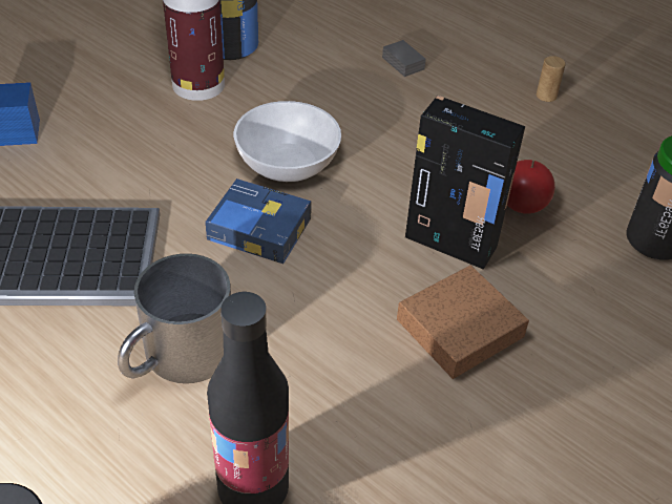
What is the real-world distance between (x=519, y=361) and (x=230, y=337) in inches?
14.39

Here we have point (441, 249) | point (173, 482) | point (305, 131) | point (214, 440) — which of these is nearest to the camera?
point (214, 440)

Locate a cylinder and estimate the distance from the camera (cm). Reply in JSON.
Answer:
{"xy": [550, 79], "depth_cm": 114.4}

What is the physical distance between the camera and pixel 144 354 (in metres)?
0.867

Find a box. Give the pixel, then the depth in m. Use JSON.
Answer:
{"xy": [258, 221], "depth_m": 0.957}

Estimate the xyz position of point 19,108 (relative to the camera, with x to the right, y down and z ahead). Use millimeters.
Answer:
(-355, -161, 1034)

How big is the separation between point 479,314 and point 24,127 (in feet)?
1.844

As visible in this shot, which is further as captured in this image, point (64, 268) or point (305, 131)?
point (305, 131)

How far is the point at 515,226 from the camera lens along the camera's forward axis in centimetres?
100.7

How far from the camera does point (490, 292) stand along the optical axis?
900mm

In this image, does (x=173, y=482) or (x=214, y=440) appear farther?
(x=173, y=482)

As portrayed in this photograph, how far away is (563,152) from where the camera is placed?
1099 millimetres

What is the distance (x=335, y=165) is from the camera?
1.066 m

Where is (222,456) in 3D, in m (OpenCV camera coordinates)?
(-0.087, 0.156, 0.699)

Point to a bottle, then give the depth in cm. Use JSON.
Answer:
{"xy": [249, 408], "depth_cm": 64.9}

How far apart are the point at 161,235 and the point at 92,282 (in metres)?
0.102

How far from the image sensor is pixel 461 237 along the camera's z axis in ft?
3.098

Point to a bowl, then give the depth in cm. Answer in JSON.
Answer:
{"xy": [287, 140], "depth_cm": 108.3}

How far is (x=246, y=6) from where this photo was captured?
1.152 meters

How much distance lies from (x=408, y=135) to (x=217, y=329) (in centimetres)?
41.3

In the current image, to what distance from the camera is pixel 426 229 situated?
3.156ft
